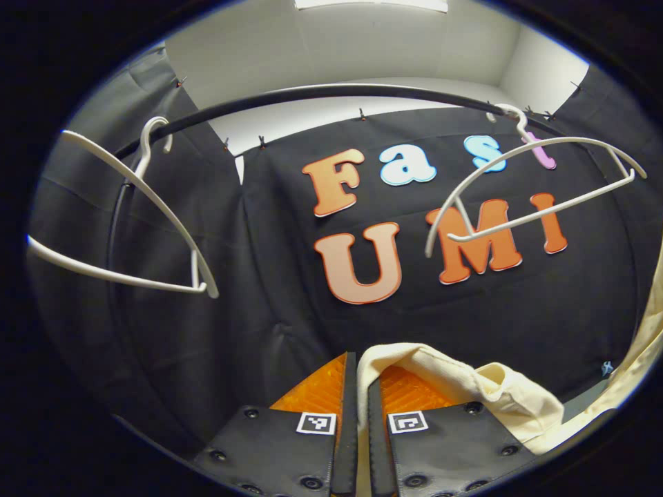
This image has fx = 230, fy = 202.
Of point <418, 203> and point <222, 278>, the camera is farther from point <418, 203>.
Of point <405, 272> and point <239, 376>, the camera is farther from point <405, 272>.
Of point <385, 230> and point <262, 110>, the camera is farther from point <262, 110>.
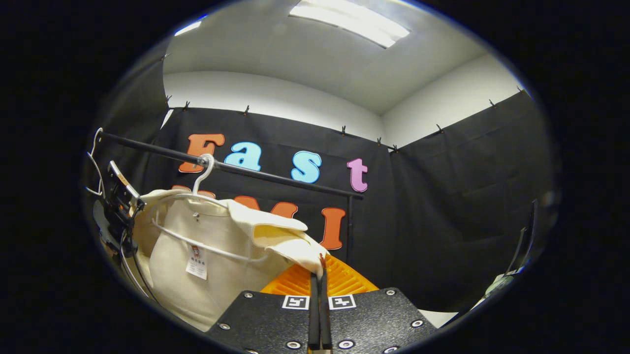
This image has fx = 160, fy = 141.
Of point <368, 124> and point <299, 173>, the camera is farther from point <368, 124>.
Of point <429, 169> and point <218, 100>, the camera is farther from point <218, 100>.
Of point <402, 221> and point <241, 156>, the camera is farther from point <402, 221>.
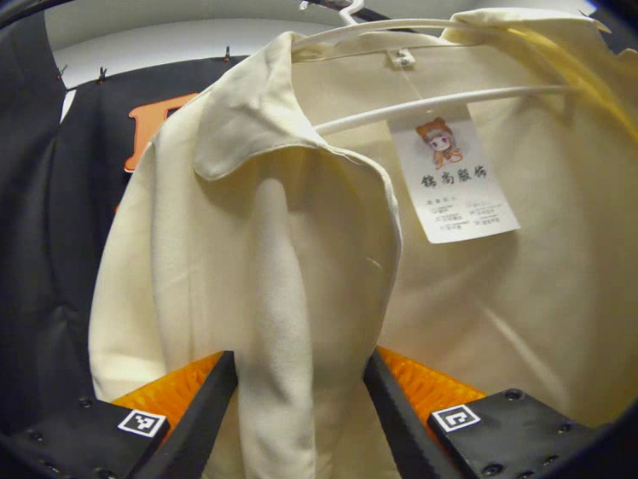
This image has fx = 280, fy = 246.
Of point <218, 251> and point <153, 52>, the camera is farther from point <153, 52>.
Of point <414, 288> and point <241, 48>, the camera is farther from point <241, 48>.
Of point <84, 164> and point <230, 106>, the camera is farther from point <84, 164>.
